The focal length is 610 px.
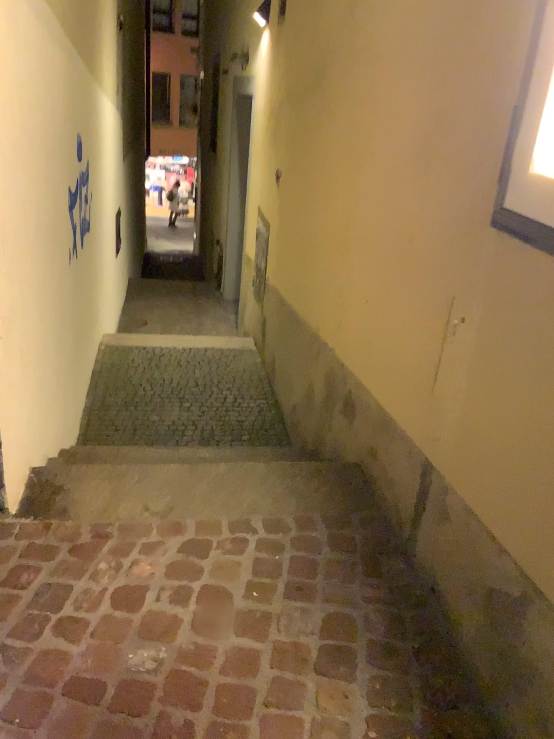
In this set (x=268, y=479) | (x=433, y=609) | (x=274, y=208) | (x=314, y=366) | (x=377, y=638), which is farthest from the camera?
(x=274, y=208)

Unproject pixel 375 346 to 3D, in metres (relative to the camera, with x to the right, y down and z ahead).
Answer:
(0.37, -0.06, 2.31)

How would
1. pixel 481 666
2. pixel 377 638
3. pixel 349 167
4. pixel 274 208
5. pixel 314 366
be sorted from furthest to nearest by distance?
pixel 274 208 > pixel 314 366 > pixel 349 167 > pixel 377 638 > pixel 481 666

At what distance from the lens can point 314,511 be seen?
214cm

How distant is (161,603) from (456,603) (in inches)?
30.4

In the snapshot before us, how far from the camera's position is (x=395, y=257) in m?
2.10

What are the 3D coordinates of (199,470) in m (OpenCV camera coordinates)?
(-0.30, 0.43, 2.40)

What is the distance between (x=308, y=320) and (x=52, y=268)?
1396mm

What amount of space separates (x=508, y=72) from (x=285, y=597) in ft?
4.67

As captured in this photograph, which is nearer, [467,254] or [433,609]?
[467,254]

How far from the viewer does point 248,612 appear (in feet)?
5.40

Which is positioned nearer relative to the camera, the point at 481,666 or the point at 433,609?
the point at 481,666

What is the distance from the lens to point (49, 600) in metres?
1.62

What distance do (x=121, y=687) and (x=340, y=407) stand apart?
62.6 inches

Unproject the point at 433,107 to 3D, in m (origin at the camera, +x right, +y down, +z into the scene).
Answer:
(0.46, -0.74, 1.78)

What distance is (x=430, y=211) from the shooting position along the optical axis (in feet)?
5.91

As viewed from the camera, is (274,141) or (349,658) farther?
(274,141)

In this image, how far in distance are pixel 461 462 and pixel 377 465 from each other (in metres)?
0.69

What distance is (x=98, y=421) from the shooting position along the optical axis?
3.96m

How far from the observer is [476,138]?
150 centimetres

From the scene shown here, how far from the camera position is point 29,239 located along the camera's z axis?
6.94 ft

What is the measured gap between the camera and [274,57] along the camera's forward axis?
189 inches

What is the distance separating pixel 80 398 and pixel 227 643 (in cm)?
257
